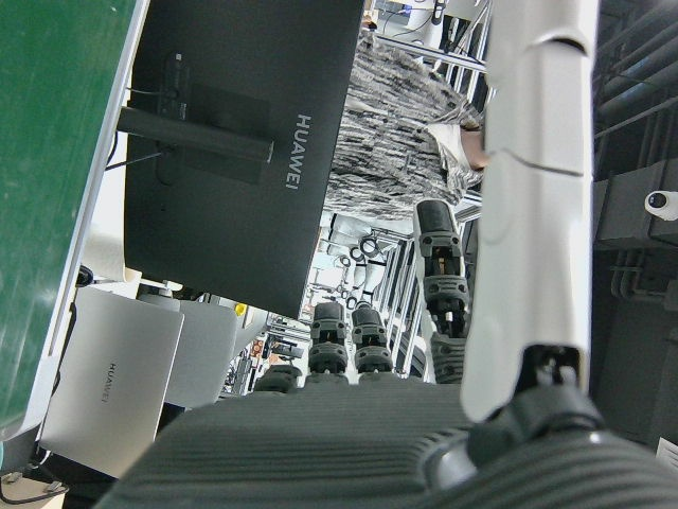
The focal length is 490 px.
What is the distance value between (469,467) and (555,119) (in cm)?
7.9

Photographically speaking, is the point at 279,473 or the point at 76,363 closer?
the point at 279,473

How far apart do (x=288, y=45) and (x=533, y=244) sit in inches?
25.32

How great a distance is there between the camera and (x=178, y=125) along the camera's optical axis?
637 mm

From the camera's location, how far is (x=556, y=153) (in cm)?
10.8

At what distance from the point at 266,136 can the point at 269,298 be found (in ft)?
0.830

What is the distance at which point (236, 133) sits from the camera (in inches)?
25.68

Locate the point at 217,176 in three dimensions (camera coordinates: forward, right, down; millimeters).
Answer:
(741, -185, -123)

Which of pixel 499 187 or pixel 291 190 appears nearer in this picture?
pixel 499 187

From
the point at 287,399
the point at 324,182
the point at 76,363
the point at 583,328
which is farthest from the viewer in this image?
the point at 76,363

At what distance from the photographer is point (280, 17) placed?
26.03 inches

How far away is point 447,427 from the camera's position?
0.120 meters

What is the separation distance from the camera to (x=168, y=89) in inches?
28.14

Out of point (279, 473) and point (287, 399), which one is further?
point (287, 399)

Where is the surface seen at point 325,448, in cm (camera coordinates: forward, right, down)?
(11.3, -0.3, 4.4)

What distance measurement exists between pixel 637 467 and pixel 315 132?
2.133 ft

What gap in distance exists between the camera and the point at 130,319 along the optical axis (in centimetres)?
87.0

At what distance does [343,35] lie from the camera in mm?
657

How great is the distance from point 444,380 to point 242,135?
52.6 centimetres

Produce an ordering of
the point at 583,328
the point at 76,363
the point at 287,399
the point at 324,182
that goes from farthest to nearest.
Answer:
the point at 76,363 → the point at 324,182 → the point at 287,399 → the point at 583,328

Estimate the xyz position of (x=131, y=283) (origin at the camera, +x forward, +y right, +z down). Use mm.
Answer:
(970, -412, 50)

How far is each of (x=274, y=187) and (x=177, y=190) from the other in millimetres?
159

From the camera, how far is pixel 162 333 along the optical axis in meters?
0.866
